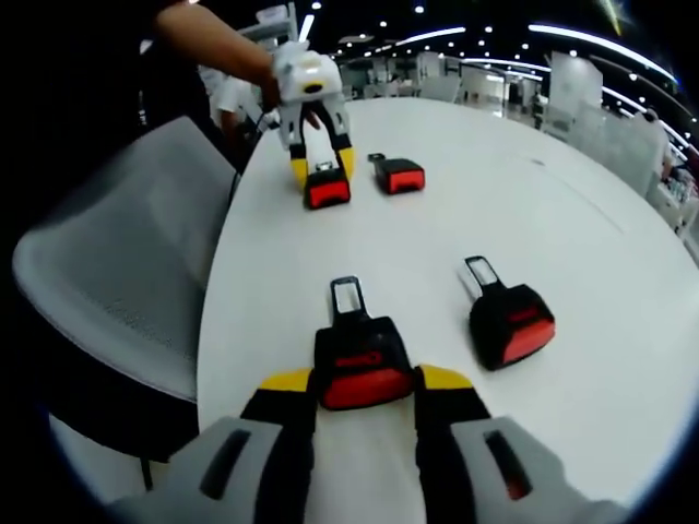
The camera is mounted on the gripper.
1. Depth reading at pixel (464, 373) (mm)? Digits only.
119
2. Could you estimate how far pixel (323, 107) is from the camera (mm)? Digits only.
254
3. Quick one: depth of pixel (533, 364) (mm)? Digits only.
111
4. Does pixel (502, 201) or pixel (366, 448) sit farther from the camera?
pixel (502, 201)
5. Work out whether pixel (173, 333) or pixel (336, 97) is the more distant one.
pixel (336, 97)
